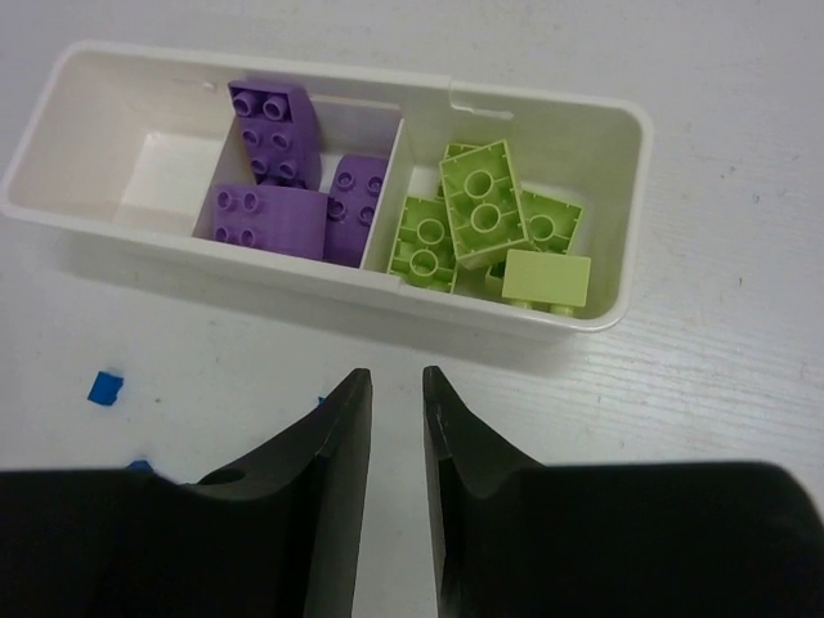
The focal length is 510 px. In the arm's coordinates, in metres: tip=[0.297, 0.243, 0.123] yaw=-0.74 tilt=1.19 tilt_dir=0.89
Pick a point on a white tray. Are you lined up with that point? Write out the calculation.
White tray: at (130, 138)
Spot straight below the gripper: (436, 416)
Offset right in the picture ≈ -0.172 m
Offset up in the picture ≈ 0.160 m
Picture right, in the arm's axes = (cos(yaw), sin(yaw)) = (cos(-0.74), sin(-0.74)) = (0.738, -0.674)
Picture up, in the arm's axes = (-sin(yaw), cos(yaw)) = (0.674, 0.738)
Move = offset right * picture right + offset up * picture up = -0.172 * (0.738, -0.674) + 0.160 * (0.674, 0.738) = (-0.019, 0.234) m
New position = tip + move = (0.297, 0.243) + (-0.019, 0.234) = (0.278, 0.477) m
Distance to move = sqrt((-0.019)^2 + 0.234^2) = 0.235 m
Lined up (within 0.02 m)? 0.235 >= 0.02, so no
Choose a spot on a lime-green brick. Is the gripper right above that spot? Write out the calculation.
Lime-green brick: at (482, 187)
Spot straight below the gripper: (436, 416)
Offset right in the picture ≈ 0.028 m
Offset up in the picture ≈ 0.096 m
Picture right, in the arm's axes = (cos(yaw), sin(yaw)) = (cos(-0.74), sin(-0.74)) = (0.738, -0.674)
Picture up, in the arm's axes = (-sin(yaw), cos(yaw)) = (0.674, 0.738)
Move = offset right * picture right + offset up * picture up = 0.028 * (0.738, -0.674) + 0.096 * (0.674, 0.738) = (0.085, 0.052) m
New position = tip + move = (0.297, 0.243) + (0.085, 0.052) = (0.382, 0.295) m
Distance to move = sqrt(0.085^2 + 0.052^2) = 0.100 m
Lined up (within 0.02 m)? 0.100 >= 0.02, so no
